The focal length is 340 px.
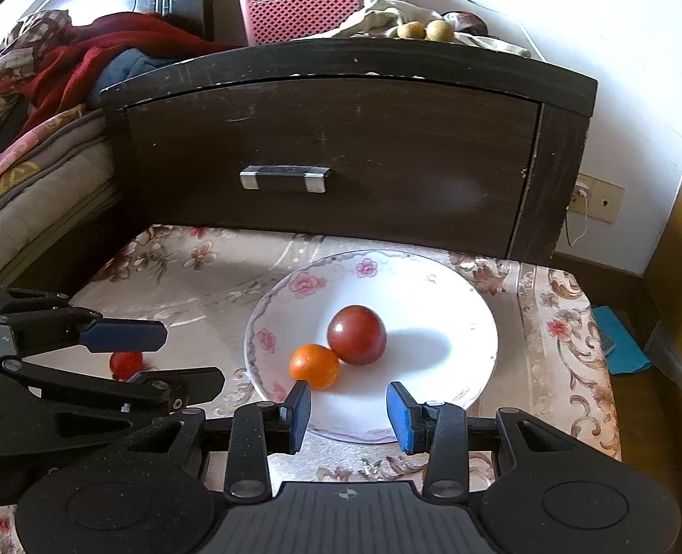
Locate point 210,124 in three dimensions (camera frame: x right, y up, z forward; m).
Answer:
(-0.140, 0.167, 0.321)

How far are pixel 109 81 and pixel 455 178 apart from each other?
484 mm

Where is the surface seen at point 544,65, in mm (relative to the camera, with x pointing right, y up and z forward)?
(160, 175, 196)

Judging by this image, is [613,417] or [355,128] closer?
[613,417]

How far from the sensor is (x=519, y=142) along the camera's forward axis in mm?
247

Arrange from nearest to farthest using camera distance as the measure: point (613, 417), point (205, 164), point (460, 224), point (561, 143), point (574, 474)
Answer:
point (574, 474) → point (613, 417) → point (561, 143) → point (460, 224) → point (205, 164)

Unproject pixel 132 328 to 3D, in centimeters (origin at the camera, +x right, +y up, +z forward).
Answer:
(-11.5, -2.6, 16.0)

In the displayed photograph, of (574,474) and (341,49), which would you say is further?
(341,49)

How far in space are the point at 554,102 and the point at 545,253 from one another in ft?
0.492

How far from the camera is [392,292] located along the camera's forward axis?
29.9 cm

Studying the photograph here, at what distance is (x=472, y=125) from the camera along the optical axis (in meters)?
0.254

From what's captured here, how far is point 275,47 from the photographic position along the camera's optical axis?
0.831ft

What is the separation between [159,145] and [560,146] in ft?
1.408

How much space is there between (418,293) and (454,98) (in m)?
0.173

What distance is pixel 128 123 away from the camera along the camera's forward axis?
0.344 m

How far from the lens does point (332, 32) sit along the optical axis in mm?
273

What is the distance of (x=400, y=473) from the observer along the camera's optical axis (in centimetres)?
18.6

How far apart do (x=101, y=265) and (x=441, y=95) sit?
460 millimetres

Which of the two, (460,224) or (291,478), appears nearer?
(291,478)

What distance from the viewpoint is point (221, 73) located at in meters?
0.280

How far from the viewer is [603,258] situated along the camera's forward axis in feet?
2.091

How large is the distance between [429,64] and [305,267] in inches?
8.18

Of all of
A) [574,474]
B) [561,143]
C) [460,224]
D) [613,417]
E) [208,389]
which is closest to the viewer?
[574,474]
